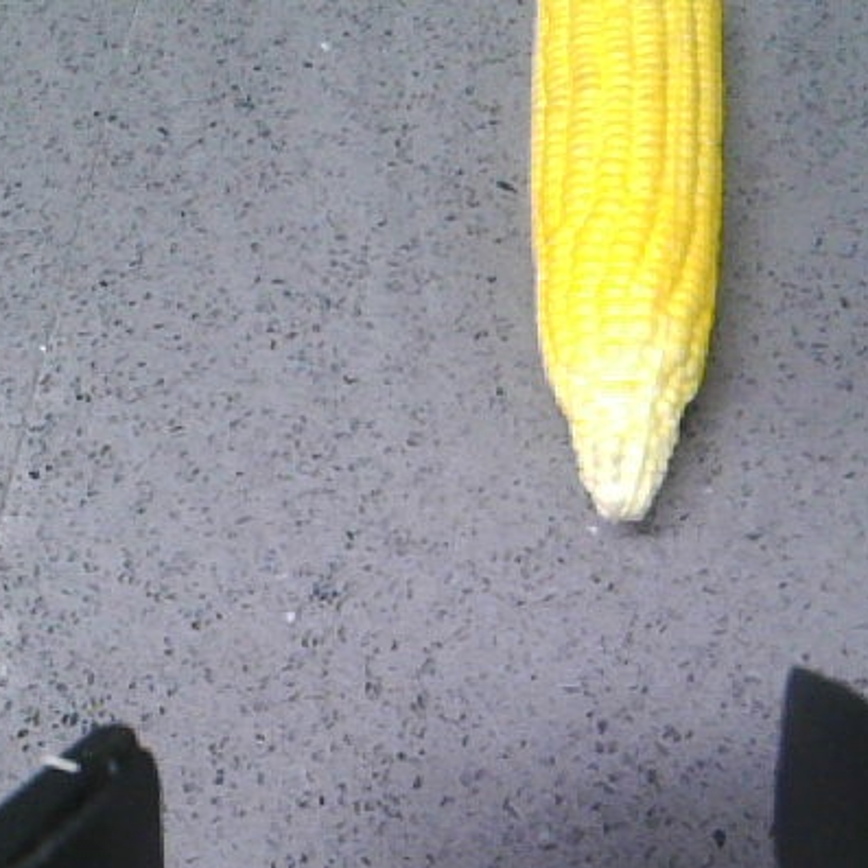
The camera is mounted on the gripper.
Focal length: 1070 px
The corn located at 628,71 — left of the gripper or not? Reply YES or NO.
NO

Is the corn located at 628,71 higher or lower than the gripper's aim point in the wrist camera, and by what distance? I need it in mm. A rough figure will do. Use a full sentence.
Aligning the fingers with the corn located at 628,71, as seen in the wrist camera, takes a vertical move of 76 mm up.

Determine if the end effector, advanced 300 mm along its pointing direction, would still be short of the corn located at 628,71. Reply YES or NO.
NO

